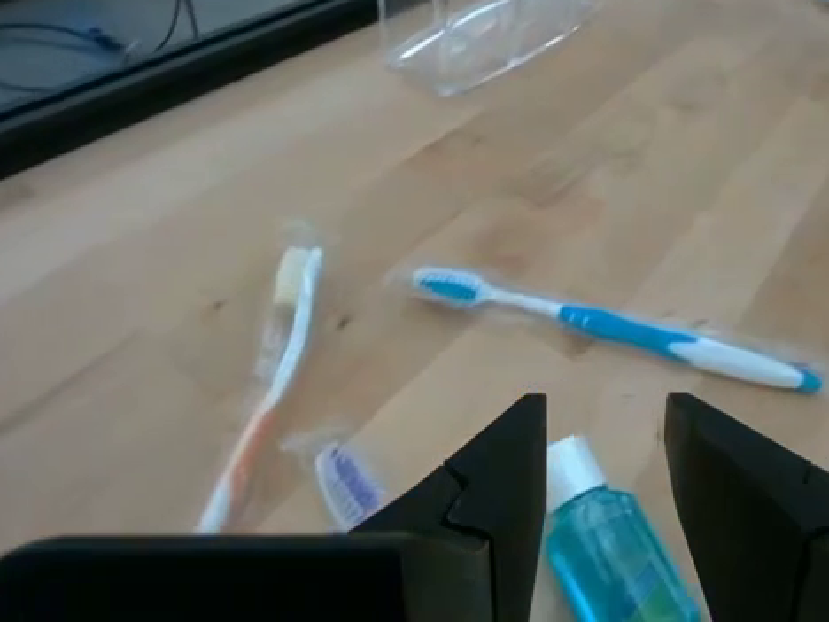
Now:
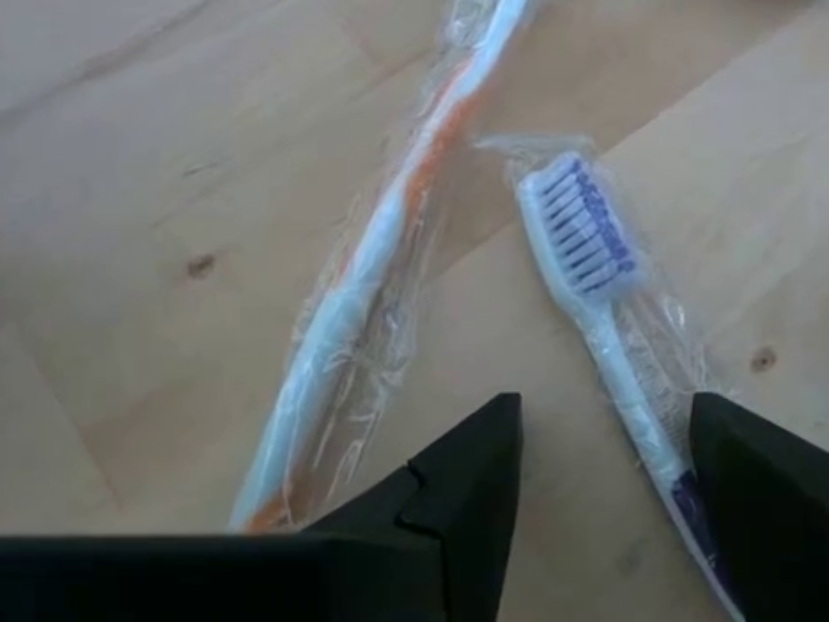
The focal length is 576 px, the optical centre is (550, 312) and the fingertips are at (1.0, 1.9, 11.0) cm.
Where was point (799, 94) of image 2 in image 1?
[476, 371]
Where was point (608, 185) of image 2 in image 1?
[360, 454]
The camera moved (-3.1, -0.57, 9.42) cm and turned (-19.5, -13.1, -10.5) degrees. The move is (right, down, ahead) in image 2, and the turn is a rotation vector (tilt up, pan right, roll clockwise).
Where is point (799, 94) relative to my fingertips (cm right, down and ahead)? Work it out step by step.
Match in image 1: (476, 371)
Lens distortion: small
Corrected for the turn = (476, 371) rotated by (19.5, 13.1, 10.5) degrees = (617, 170)
Shift in x = 617 - 799 = -182 px
Pixels from centre = 617 - 550 = 67 px
Depth = (focal length · move right - pixels from centre · move ahead) / shift = (576 · (-3.1) - 67 · 9.42) / (-182) = (-1785.6 - 631.14) / (-182) = -2416.74 / (-182) = 13.3 cm
Right of the camera = (x - centre x) · depth / focal length = (799 - 550) · 13.3 / 576 = 5.7 cm
Down from the camera = (y - centre y) · depth / focal length = (94 - 312) · 13.3 / 576 = -5.0 cm
Offset = (right, down, depth) - fingertips = (5.7, -5.0, 13.3) - (1.0, 1.9, 11.0) = (4.7, -6.9, 2.3) cm
Between the fingers? no
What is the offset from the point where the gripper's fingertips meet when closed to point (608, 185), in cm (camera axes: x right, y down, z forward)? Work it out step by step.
Match in image 1: (360, 454)
Lens distortion: small
Corrected for the turn = (360, 454) rotated by (19.5, 13.1, 10.5) degrees = (497, 230)
Shift in x = 497 - 608 = -111 px
Pixels from centre = 497 - 550 = -53 px
Depth = (focal length · move right - pixels from centre · move ahead) / shift = (576 · (-3.1) - (-53) · 9.42) / (-111) = (-1785.6 - (-499.26)) / (-111) = -1286.34 / (-111) = 11.6 cm
Right of the camera = (x - centre x) · depth / focal length = (608 - 550) · 11.6 / 576 = 1.2 cm
Down from the camera = (y - centre y) · depth / focal length = (185 - 312) · 11.6 / 576 = -2.6 cm
Offset = (right, down, depth) - fingertips = (1.2, -2.6, 11.6) - (1.0, 1.9, 11.0) = (0.2, -4.5, 0.6) cm
Between the fingers? no
